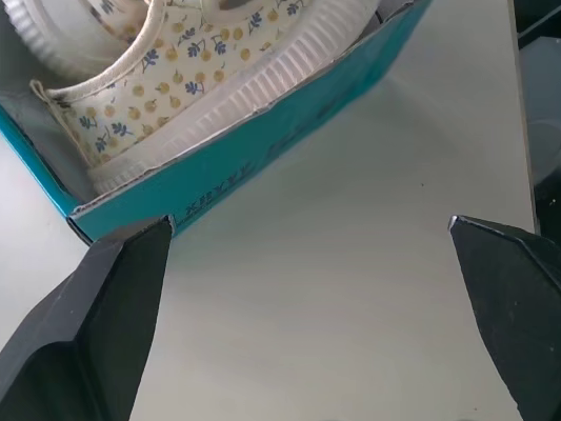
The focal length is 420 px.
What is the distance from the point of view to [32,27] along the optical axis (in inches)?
7.98

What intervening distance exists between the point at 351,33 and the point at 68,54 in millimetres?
145

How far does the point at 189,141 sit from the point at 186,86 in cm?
2.9

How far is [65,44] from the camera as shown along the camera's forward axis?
210 millimetres

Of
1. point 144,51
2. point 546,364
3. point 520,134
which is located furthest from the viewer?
point 520,134

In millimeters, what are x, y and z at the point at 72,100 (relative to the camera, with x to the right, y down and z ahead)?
(-104, -55, 206)

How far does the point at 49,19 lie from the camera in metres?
0.204

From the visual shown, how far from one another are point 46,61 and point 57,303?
19.6 centimetres

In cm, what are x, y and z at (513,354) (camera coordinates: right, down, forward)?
(4.4, 2.7, 7.7)

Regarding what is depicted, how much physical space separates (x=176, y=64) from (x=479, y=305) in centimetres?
17.3

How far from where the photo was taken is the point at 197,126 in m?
0.202

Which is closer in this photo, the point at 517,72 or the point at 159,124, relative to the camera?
the point at 159,124

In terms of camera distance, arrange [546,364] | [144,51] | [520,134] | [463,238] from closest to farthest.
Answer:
[546,364]
[463,238]
[144,51]
[520,134]

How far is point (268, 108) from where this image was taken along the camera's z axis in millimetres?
183

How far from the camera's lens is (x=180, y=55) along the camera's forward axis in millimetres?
202

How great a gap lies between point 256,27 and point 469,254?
161mm

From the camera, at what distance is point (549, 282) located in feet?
0.226

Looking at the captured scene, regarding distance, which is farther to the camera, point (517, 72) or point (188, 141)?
point (517, 72)

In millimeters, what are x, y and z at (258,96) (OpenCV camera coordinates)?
(-11, -55, 201)

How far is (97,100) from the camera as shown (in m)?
0.204

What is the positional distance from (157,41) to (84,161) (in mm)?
72

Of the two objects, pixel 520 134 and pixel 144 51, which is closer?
pixel 144 51

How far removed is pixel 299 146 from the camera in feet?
0.880
